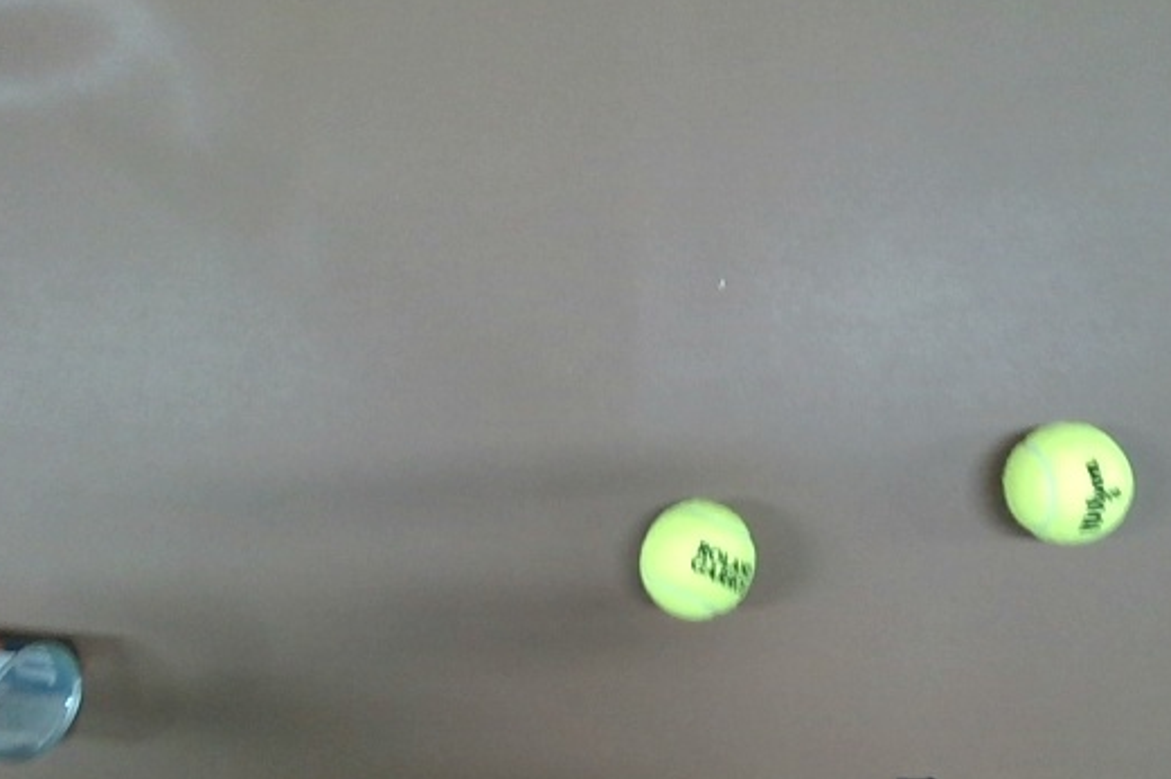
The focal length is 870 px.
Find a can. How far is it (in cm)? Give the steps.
Location: (21, 694)
Opposite edges: (28, 636), (28, 759)
Size in the image = 759 - 636 = 123 px
Actual size ≈ 8.1 cm
Distance from the camera = focal length × actual size / size in the image = 870 × 8.1 / 123 = 57.3 cm
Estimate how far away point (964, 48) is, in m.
0.504
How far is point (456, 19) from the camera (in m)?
0.527
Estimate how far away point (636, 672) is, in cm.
56.1
